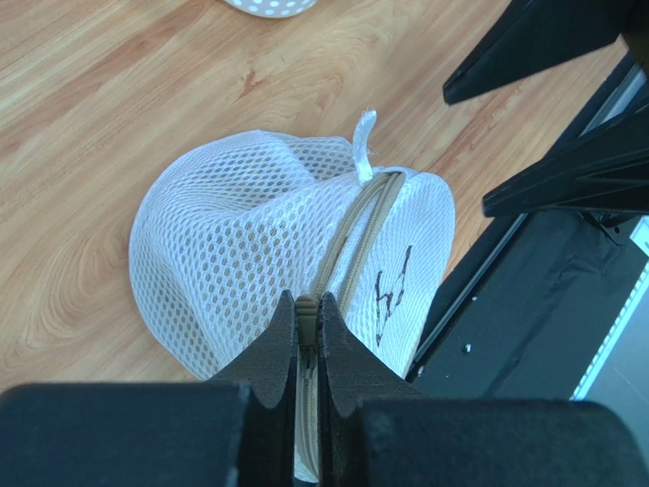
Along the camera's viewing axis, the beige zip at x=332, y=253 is 153 mm out.
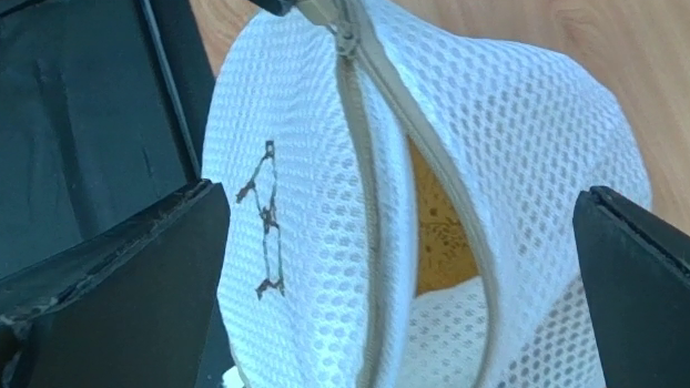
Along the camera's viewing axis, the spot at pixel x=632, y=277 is 110 mm out.
